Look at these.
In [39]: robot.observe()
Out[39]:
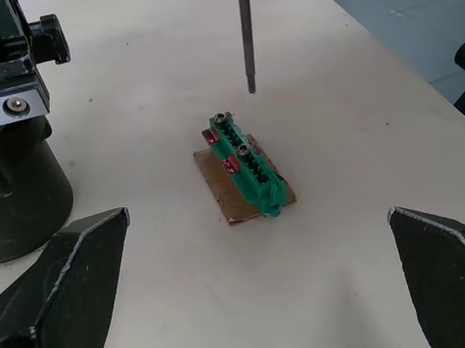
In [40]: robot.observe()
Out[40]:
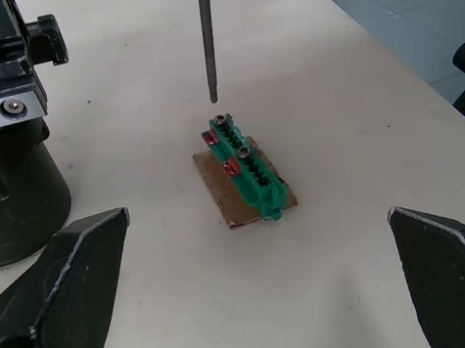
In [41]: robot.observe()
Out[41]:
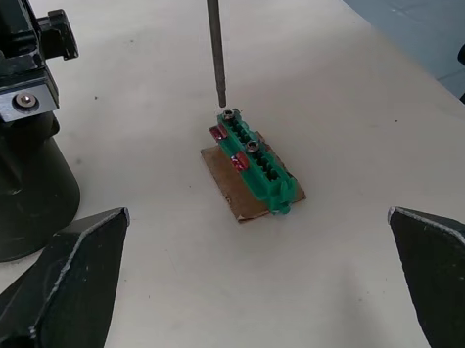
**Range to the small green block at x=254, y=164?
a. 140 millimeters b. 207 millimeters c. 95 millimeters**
a. 140 millimeters

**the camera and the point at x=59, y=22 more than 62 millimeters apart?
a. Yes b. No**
a. Yes

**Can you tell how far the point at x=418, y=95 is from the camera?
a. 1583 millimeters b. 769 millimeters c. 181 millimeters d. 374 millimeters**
c. 181 millimeters

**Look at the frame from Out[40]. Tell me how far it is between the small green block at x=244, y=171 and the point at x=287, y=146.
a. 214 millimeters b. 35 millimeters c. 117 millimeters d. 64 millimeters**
b. 35 millimeters

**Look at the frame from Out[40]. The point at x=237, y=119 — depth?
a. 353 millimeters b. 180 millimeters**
b. 180 millimeters

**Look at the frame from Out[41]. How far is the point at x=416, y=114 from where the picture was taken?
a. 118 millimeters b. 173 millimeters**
b. 173 millimeters

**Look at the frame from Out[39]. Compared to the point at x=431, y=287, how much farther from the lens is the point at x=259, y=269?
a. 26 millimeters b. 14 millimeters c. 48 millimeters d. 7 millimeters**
c. 48 millimeters

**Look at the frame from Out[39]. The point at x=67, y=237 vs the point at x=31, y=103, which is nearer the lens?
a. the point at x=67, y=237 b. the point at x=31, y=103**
a. the point at x=67, y=237

